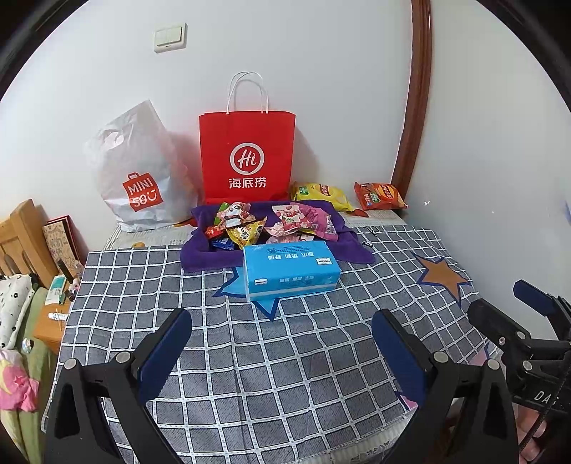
In this photo, of the surface at 309,425 and the yellow chip bag at 321,195, the more distant one is the yellow chip bag at 321,195.
In this image, the depth of the blue tissue pack at 291,270 is roughly 0.347 meters.
In this photo, of the purple towel at 200,257 and the surface at 388,263, the more distant one is the surface at 388,263.
In camera coordinates, the grey plastic bag at 139,175 has a depth of 0.409 meters.
The camera sees the red paper bag at 247,157 at a depth of 0.503 meters.
The depth of the orange chip bag at 380,196 minus the depth of the checked cloth at 286,375 comes out to 0.429 meters.
Out of the surface at 380,368 and the surface at 129,171, the one further from the camera is the surface at 129,171.
